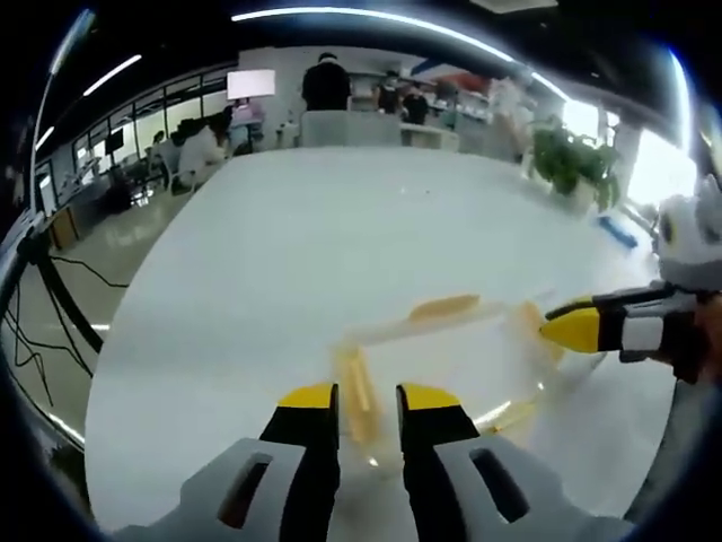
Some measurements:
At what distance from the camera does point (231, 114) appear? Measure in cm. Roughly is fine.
Looks like 159 cm.
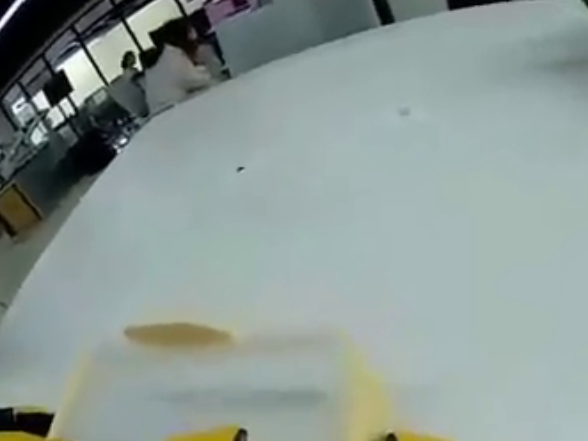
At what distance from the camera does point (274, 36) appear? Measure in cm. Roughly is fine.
Looks like 91 cm.
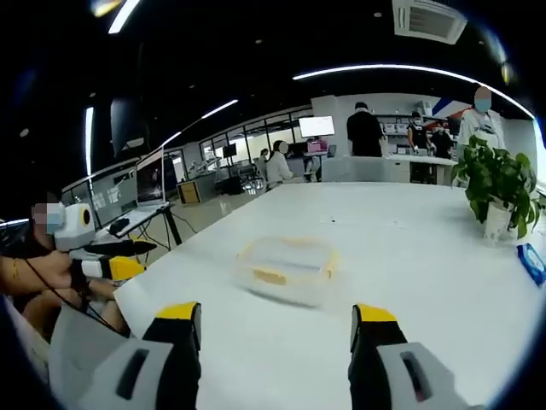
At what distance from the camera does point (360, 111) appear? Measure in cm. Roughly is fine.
Looks like 162 cm.
